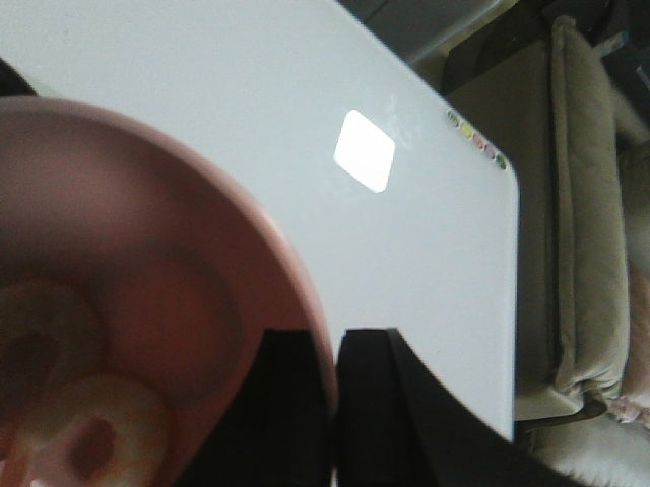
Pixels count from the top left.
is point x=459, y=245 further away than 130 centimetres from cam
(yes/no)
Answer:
No
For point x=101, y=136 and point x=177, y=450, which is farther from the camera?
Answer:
Point x=177, y=450
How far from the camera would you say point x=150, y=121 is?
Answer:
Around 41.4 centimetres
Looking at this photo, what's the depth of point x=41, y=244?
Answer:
Around 15.9 centimetres
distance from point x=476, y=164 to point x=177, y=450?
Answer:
Around 65.2 centimetres
